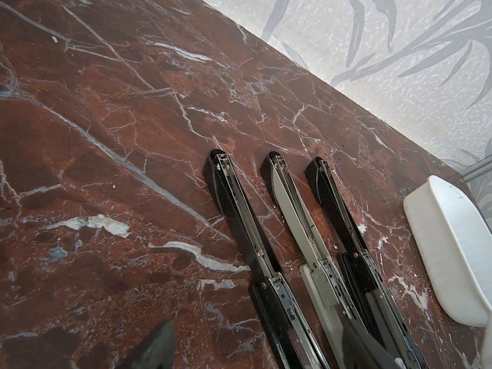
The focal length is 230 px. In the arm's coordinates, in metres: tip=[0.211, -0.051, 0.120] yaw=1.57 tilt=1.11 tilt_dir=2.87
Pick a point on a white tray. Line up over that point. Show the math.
White tray: pixel (475, 285)
Spot straight below the gripper: (184, 349)
Offset right in the picture ≈ 0.374 m
Offset up in the picture ≈ 0.074 m
Picture right, in the arm's axes = (cos(yaw), sin(yaw)) = (cos(1.57), sin(1.57)) = (0.001, 1.000)
Picture up, in the arm's axes = (-sin(yaw), cos(yaw)) = (-1.000, 0.001)
Move = offset right · picture right + offset up · picture up = 0.374 · (0.001, 1.000) + 0.074 · (-1.000, 0.001) = (-0.074, 0.374) m
Target = tip + move = (0.211, -0.051) + (-0.074, 0.374) = (0.137, 0.323) m
Length of the move = √((-0.074)² + 0.374²) = 0.381 m
Lined up before moving (within 0.02 m)? 0.381 ≥ 0.02, so no
